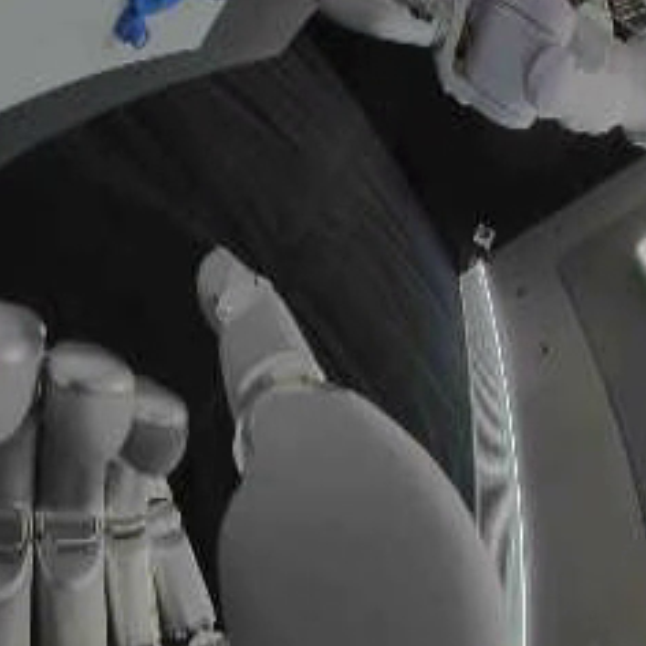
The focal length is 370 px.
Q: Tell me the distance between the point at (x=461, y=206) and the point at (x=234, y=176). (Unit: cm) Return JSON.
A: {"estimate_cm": 259.3}
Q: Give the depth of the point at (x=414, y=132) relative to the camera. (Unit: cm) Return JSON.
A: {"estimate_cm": 306.2}
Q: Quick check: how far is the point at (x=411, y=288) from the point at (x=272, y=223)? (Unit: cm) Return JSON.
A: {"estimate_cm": 107.6}
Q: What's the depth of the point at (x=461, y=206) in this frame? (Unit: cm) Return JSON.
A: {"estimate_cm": 319.3}
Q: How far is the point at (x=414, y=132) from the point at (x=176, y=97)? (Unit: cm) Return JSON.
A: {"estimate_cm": 245.0}
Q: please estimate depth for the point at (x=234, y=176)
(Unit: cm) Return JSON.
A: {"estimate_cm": 110.3}
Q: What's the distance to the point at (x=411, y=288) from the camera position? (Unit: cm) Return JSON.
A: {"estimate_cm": 202.4}
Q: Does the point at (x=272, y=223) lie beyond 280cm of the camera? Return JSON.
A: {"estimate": false}
